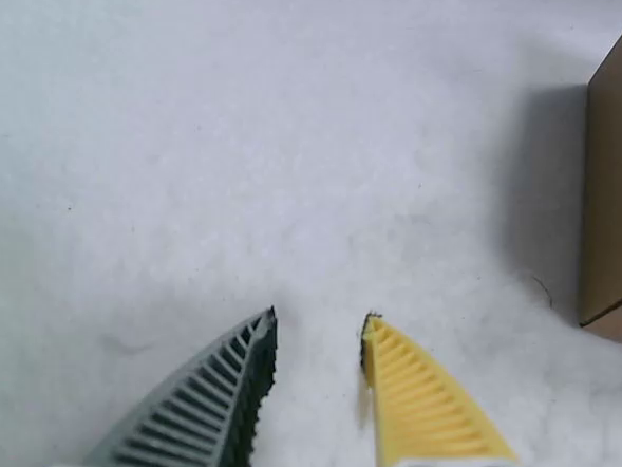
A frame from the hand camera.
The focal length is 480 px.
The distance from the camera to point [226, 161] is 206 millimeters.
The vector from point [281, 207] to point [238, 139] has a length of 41 millimeters.
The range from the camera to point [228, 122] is 219 millimeters.
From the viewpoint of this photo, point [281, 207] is 196 millimeters away.
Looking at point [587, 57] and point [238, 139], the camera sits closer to point [238, 139].
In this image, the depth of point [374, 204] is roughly 202 millimeters.
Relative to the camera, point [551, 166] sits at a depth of 224 millimeters.
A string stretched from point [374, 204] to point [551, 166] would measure 91 millimeters.
